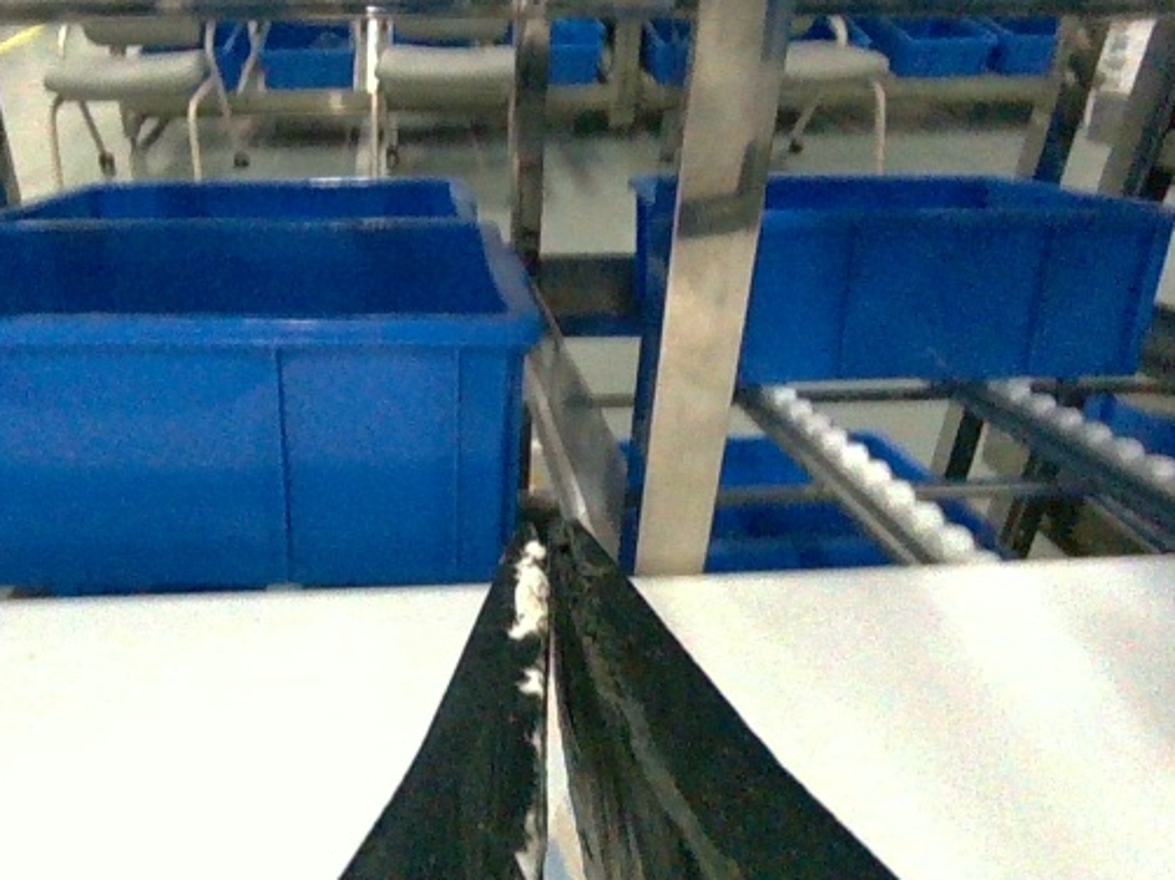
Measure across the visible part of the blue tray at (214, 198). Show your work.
Physical span ≈ 48.0 cm
Endpoints: (45, 198), (473, 198)
Span in the image = 473 - 45 = 428 px
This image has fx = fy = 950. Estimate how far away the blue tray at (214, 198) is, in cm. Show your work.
Distance from the camera = focal length * physical span / span in the image = 950 * 48.0 / 428 = 106.5 cm
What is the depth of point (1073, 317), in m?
0.916
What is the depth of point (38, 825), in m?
0.372
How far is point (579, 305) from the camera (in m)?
1.206
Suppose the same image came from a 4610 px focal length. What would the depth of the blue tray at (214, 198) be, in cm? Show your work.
Distance from the camera = focal length * physical span / span in the image = 4610 * 48.0 / 428 = 517.0 cm
